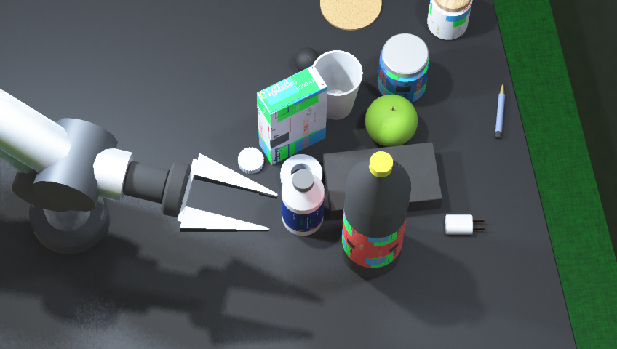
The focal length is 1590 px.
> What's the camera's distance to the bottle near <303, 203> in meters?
Depth: 2.26 m.
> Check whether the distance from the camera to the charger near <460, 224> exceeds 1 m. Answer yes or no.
Yes
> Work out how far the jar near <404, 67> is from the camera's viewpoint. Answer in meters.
2.35 m.
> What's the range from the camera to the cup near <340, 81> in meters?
That's 2.42 m.
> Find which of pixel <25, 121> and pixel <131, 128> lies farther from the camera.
Looks like pixel <131, 128>.
